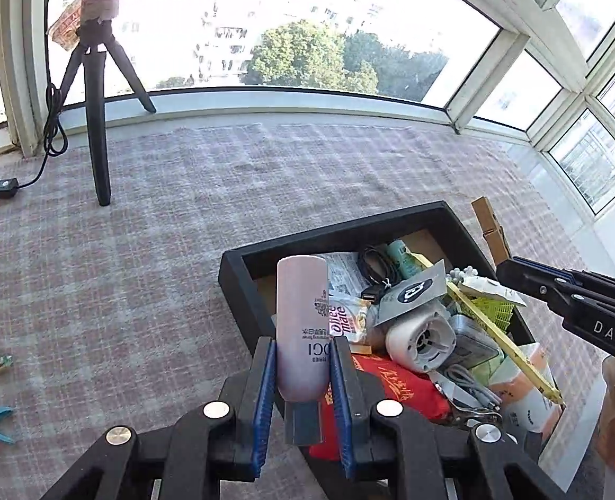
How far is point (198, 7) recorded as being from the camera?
313 mm

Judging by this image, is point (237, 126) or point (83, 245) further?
point (237, 126)

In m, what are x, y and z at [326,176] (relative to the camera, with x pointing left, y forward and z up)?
(-0.025, 0.433, 0.099)

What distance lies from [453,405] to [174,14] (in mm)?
515

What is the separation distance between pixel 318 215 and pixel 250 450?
33.5cm

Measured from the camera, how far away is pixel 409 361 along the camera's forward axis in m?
0.247

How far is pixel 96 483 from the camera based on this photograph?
0.047 metres

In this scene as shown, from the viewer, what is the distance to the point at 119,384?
0.210 m

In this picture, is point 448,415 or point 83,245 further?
point 83,245

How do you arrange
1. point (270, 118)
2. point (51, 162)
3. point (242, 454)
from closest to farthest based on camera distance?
point (242, 454), point (51, 162), point (270, 118)

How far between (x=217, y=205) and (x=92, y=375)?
0.215 meters

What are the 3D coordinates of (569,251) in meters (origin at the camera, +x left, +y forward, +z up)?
(-0.703, 0.666, 0.005)

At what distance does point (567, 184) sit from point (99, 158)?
1.531 meters

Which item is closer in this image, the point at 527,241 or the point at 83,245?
the point at 83,245

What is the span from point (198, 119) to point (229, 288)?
275mm

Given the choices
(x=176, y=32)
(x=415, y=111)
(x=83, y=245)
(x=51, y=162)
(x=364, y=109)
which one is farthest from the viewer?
(x=415, y=111)

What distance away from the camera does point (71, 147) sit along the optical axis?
0.314m

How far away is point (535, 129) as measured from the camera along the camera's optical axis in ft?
3.469

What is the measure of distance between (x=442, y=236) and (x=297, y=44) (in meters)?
0.363

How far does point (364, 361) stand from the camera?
9.51 inches

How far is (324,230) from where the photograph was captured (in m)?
0.312

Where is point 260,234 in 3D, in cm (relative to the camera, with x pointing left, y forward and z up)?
(5.0, 34.1, 1.6)

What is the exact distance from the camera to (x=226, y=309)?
282mm
